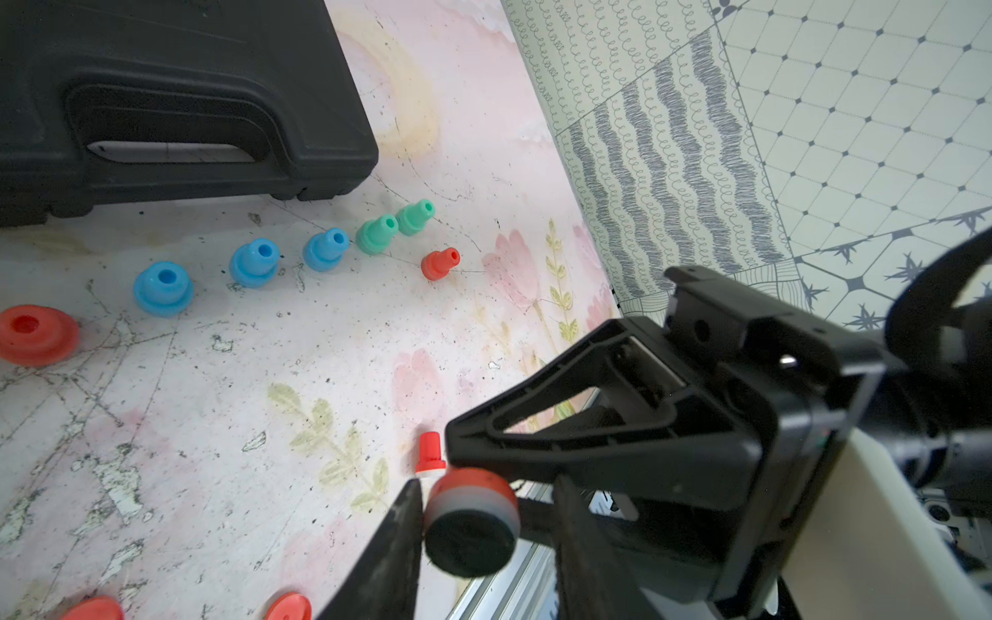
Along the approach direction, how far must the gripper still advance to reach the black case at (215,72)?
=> 17.0 cm
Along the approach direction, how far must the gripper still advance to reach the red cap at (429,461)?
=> 13.9 cm
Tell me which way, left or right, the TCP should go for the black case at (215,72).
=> Left
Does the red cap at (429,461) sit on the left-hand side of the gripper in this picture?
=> Yep
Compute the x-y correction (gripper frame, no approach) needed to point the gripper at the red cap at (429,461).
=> Left: 5.0 cm, down: 15.3 cm
